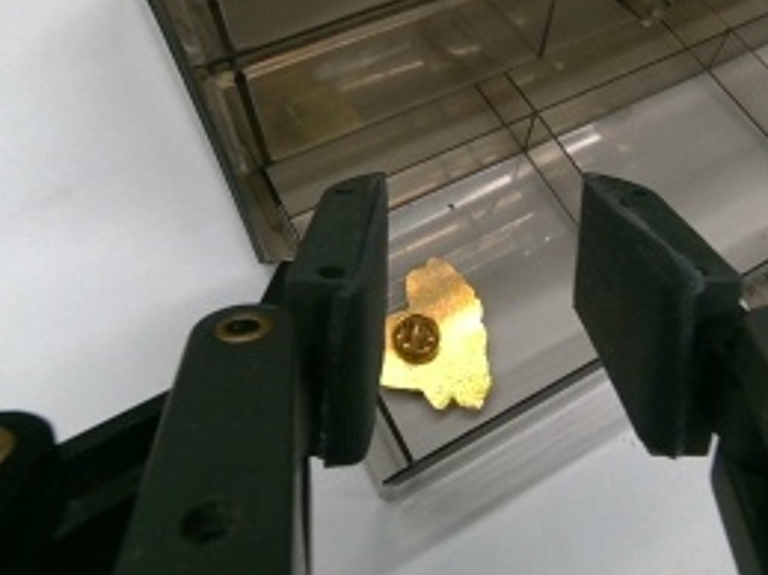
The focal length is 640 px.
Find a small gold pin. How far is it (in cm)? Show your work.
Pixel: (437, 363)
Edges: (437, 259), (437, 407)
Size in the image = 407 - 259 = 148 px
True size: about 3.7 cm
Distance = focal length * true size / size in the image = 640 * 3.7 / 148 = 16.0 cm
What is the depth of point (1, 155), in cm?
18.7
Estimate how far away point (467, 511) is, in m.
0.143
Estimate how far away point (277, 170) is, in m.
0.139
